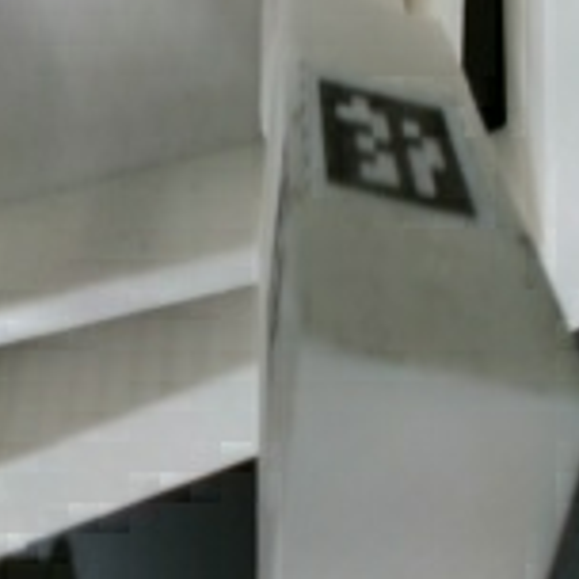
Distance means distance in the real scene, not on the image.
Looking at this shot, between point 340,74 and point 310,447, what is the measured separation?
0.043 m

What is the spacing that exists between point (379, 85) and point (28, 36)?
9.7cm

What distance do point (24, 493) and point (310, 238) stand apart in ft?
0.448

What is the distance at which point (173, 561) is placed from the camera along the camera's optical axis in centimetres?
24.0

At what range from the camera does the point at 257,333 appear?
161 mm

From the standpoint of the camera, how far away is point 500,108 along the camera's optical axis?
166 millimetres

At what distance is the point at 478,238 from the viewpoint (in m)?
0.075

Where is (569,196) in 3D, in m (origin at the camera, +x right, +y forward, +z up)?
(0.065, 0.141, 0.012)

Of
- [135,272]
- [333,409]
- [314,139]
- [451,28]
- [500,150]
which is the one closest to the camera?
[333,409]

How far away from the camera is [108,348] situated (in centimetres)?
17.5

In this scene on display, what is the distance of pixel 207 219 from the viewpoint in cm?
14.9

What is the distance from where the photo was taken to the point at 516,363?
0.063 metres

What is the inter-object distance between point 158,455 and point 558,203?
11.1 cm

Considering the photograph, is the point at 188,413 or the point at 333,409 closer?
the point at 333,409

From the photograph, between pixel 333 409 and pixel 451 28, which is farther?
pixel 451 28

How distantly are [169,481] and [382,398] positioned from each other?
4.92 inches

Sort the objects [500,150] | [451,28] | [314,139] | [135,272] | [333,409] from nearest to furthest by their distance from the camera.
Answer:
[333,409], [314,139], [451,28], [135,272], [500,150]

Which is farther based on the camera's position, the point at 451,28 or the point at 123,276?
the point at 123,276

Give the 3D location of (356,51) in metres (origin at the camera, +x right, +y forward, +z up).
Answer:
(0.011, 0.099, 0.022)

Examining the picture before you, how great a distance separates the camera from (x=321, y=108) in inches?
3.41

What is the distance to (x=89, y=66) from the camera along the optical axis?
0.499 ft

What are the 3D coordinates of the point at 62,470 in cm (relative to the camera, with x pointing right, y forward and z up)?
(-6.4, 17.1, -2.9)
